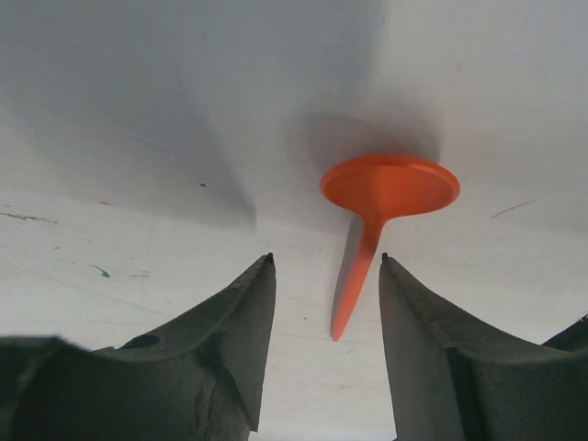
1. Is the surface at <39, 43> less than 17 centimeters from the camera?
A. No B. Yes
B
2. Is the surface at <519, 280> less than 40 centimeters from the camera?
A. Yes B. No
A
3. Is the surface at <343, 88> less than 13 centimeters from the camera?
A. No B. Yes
B
